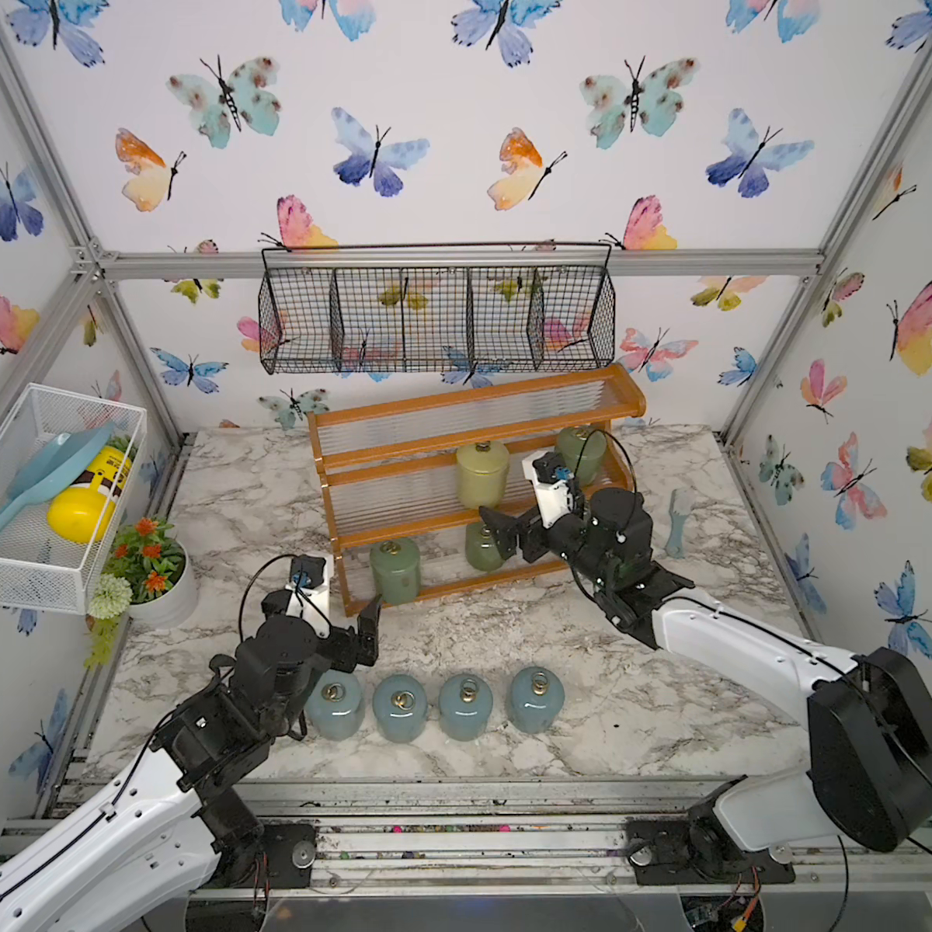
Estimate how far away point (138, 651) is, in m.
0.94
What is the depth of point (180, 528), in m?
1.10
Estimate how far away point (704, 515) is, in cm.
111.2
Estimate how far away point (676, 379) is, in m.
1.17
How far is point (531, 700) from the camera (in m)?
0.80
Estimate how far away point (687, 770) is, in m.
0.83
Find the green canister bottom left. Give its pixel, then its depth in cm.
(397, 561), 92.2 cm
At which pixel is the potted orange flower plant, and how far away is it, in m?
(148, 575), 0.868 m
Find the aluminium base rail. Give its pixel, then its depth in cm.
(451, 834), 77.7 cm
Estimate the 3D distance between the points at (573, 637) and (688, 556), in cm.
28.0
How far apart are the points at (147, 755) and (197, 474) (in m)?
0.76
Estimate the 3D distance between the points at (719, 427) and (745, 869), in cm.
86.1
